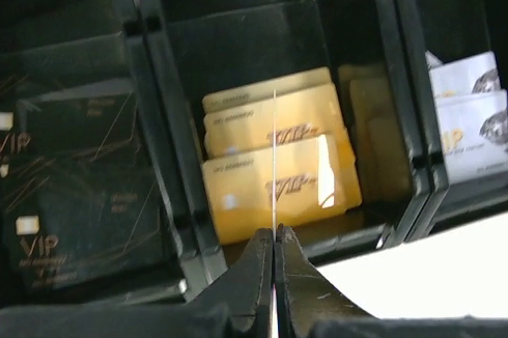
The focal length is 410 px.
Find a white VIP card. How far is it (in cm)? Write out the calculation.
Position in the image: (473, 121)
Edge pixels: (471, 96), (481, 176)
Size in the image = sqrt((481 - 471)^2 + (176 - 96)^2) = 81 px
True size ≈ 5.6 cm
Depth = focal length * true size / size in the image = 410 * 5.6 / 81 = 28.3 cm
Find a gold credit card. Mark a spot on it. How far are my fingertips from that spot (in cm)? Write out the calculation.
Where the fingertips would meet: pixel (275, 237), depth ≈ 14.9 cm
Gold credit card: pixel (236, 96), depth ≈ 25.7 cm
Forward = object depth - fingertip depth = 25.7 - 14.9 = 10.8 cm
Right of the fingertips ≈ -2.4 cm
Down from the fingertips ≈ -7.5 cm
Distance = sqrt(forward^2 + right^2 + down^2) = sqrt(10.8^2 + (-2.4)^2 + (-7.5)^2) = 13.4 cm
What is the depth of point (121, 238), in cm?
24.3
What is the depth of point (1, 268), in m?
0.23
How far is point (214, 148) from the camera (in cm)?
24.9
